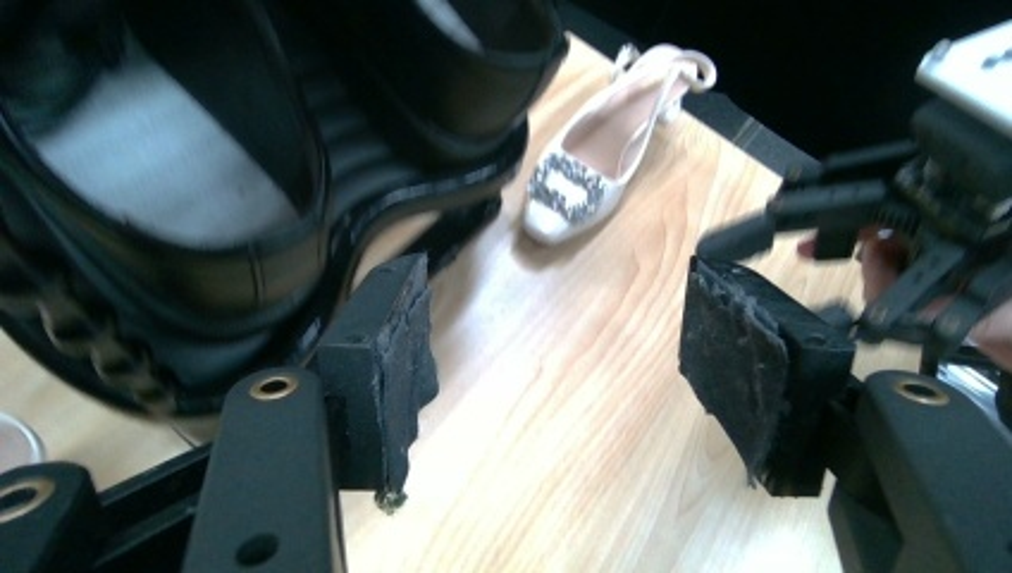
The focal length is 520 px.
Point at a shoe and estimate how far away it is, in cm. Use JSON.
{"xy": [571, 196], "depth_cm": 39.4}
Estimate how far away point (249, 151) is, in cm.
23.5
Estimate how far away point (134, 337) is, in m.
0.180
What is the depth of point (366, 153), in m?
0.278
